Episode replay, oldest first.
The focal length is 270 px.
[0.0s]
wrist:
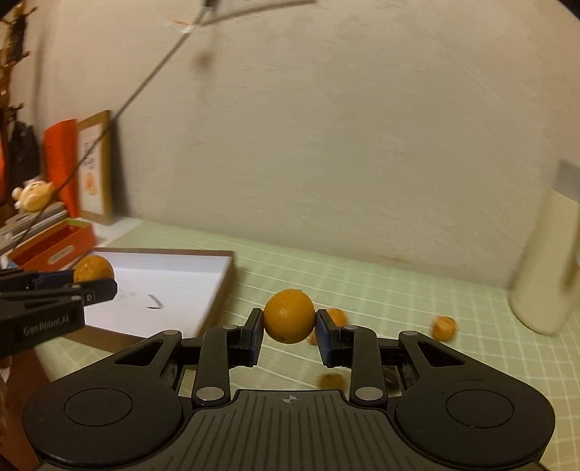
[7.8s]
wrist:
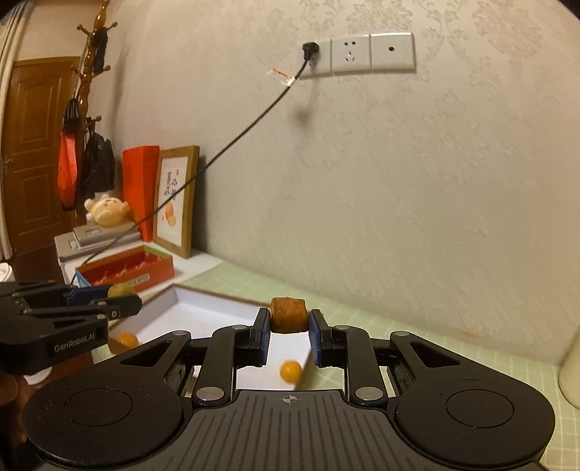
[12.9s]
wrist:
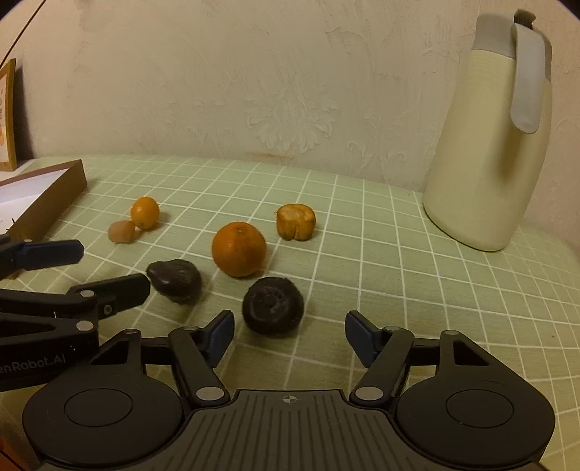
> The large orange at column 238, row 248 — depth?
about 0.195 meters
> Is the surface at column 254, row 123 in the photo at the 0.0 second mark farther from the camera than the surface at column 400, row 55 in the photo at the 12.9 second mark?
yes
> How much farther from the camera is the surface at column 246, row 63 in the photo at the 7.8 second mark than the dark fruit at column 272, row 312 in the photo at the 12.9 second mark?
0.429 meters
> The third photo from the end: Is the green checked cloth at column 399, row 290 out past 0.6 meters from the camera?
no
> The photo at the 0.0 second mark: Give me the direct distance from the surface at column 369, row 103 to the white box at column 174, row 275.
about 0.457 meters
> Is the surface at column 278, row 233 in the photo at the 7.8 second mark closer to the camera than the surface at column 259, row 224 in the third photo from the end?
no
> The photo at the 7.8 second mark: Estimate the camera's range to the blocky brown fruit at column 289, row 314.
about 0.136 meters
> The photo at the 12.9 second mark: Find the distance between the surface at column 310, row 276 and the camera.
about 0.220 meters
